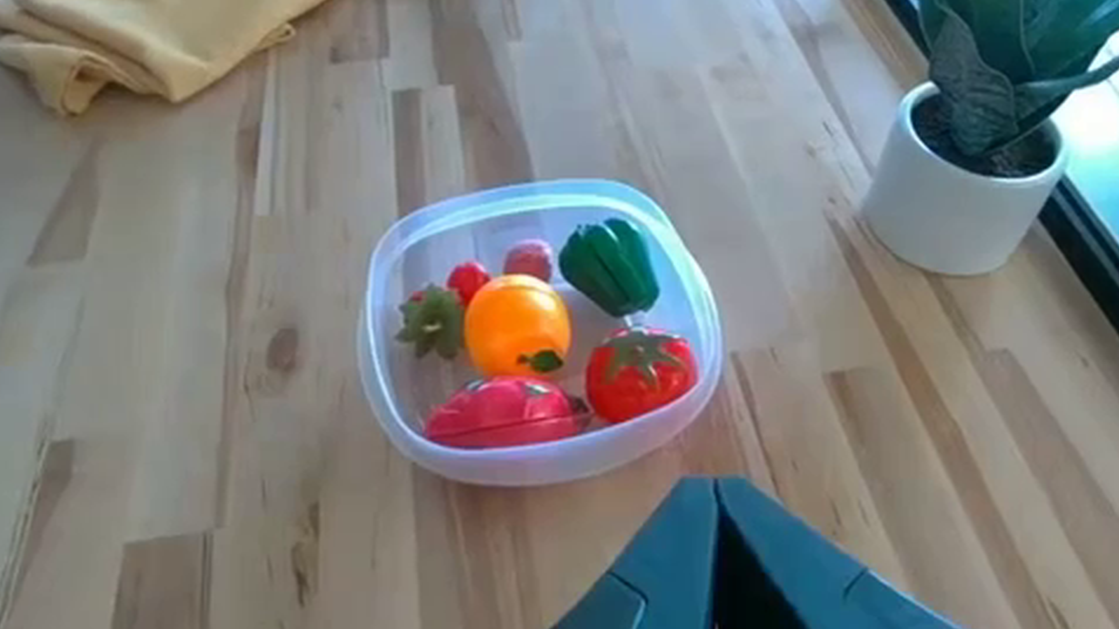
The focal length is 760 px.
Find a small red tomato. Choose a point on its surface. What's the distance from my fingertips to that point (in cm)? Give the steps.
Where the fingertips would meet: at (714, 508), depth ~ 10.9 cm
Small red tomato: at (641, 367), depth ~ 37.4 cm
Forward = object depth - fingertip depth = 37.4 - 10.9 = 26.5 cm
Right of the fingertips ~ -1.0 cm
Down from the fingertips ~ -2.4 cm
Total distance = sqrt(forward**2 + right**2 + down**2) = sqrt(26.5**2 + (-1.0)**2 + (-2.4)**2) = 26.6 cm
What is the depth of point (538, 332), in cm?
38.8
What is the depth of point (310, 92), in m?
0.537
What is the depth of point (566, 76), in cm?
56.1
